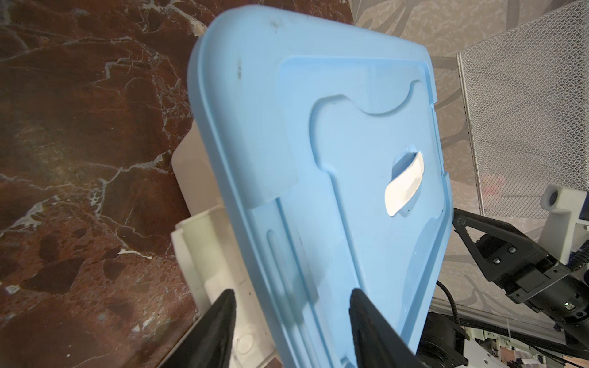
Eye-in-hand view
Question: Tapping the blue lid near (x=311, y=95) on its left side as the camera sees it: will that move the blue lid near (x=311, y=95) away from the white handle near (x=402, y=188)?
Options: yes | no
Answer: no

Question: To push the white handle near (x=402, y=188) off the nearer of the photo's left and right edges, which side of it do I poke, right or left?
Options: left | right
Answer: left

